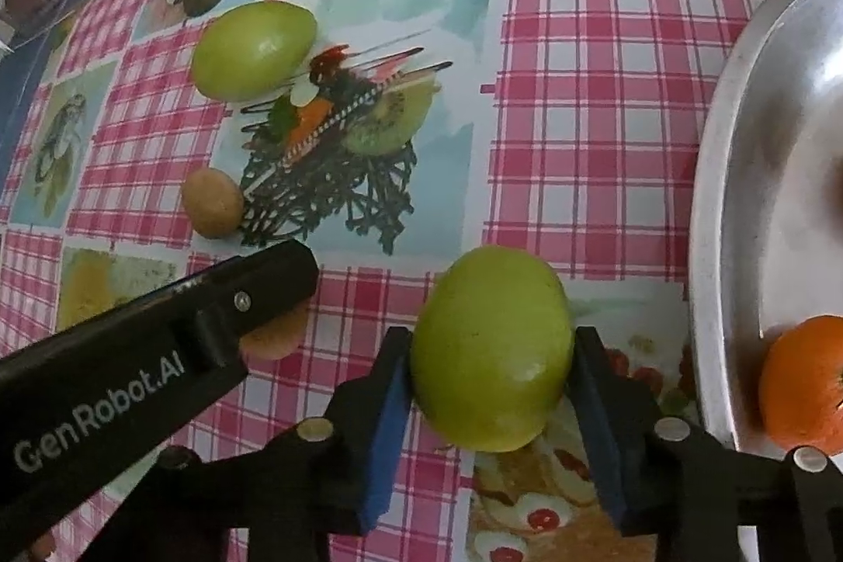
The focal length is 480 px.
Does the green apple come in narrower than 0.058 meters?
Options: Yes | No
Yes
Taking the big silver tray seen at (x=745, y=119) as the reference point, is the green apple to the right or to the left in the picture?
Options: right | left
left
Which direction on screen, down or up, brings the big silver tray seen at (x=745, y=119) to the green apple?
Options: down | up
down
